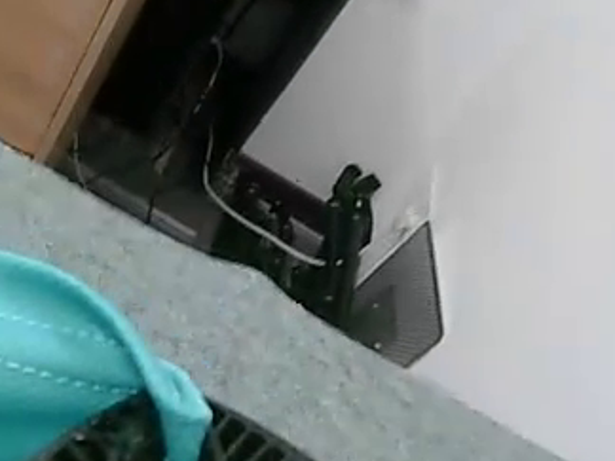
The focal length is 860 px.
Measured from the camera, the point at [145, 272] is 44.4 centimeters away.
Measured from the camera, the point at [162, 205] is 143.1 centimeters away.
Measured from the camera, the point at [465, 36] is 131.3 centimeters away.
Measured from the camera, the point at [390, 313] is 117.2 centimeters away.
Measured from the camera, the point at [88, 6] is 109.4 centimeters away.
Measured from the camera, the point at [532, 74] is 115.0 centimeters away.
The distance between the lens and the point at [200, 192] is 150.1 centimeters.
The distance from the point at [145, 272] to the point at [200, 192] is 106.6 centimeters.
